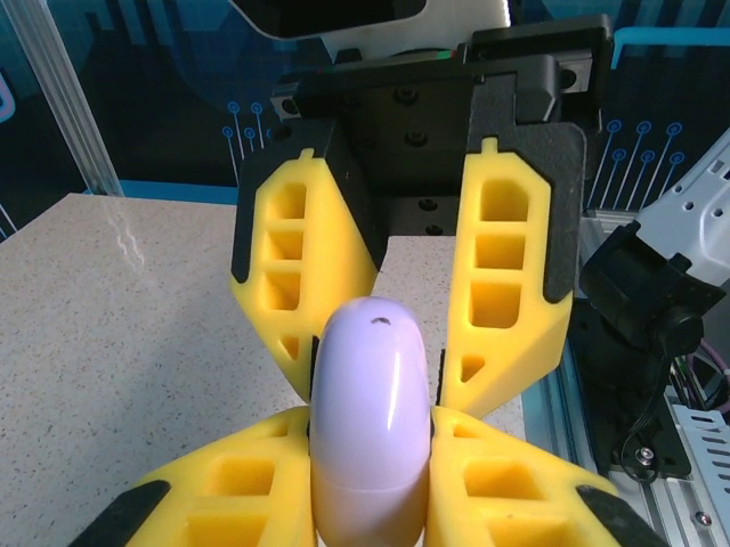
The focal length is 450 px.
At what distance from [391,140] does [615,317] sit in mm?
291

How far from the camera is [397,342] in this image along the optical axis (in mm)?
72

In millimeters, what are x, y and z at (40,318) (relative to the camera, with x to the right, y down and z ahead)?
(-373, 52, 505)

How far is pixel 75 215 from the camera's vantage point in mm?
679

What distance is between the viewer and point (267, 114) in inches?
26.11

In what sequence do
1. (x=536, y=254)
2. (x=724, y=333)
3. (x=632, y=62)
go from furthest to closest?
(x=632, y=62), (x=724, y=333), (x=536, y=254)

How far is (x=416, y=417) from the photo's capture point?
6.8 centimetres

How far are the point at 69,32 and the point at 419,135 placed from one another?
743 millimetres

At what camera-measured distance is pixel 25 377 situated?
1.444 feet

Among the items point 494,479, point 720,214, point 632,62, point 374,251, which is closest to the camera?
point 494,479

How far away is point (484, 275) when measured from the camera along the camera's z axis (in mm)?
96

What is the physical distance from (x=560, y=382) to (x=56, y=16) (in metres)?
0.811

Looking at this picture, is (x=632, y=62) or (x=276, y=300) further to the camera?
(x=632, y=62)

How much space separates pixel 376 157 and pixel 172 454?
344 mm

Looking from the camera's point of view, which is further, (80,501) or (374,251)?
(80,501)

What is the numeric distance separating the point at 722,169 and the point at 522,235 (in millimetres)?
294

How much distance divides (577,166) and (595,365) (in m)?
0.369

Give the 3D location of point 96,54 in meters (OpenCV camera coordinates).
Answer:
(-0.398, -0.325, 0.651)

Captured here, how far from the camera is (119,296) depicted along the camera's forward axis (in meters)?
0.531

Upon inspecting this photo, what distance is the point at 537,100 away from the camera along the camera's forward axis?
0.330 feet

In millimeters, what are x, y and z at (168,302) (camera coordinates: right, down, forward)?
(-232, 35, 522)

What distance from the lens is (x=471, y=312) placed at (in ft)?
0.327

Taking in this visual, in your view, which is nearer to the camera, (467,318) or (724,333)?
(467,318)
